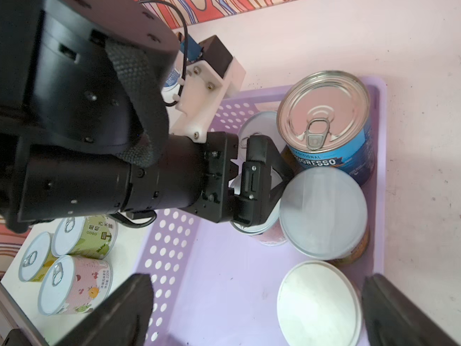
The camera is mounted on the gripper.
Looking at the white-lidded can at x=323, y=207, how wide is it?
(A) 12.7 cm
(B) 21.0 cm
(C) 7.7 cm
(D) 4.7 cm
(C)
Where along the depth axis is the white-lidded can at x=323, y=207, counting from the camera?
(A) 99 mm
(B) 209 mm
(B)
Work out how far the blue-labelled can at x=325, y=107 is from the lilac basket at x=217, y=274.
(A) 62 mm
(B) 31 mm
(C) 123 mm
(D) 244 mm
(D)
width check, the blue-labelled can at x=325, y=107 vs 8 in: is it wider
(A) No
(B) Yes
(A)
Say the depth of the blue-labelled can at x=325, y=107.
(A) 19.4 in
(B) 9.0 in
(B)
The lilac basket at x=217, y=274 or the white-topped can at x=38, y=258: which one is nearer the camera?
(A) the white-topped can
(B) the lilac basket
(B)
